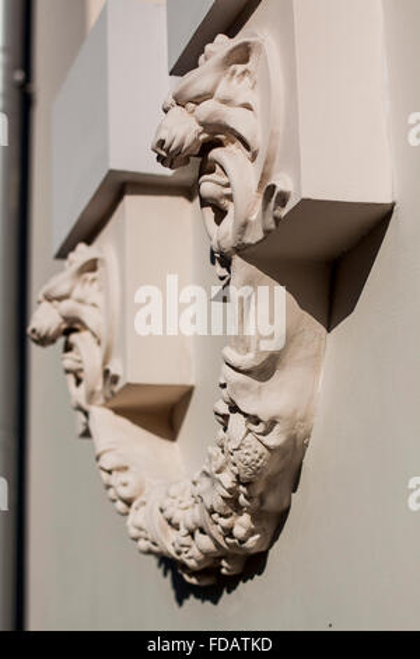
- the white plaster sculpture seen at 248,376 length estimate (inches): 33.4
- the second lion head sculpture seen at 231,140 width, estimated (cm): 19.5
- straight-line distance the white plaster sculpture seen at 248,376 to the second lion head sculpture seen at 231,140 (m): 0.368
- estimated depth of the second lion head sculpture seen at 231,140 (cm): 295.7
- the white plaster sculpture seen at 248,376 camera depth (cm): 294.1
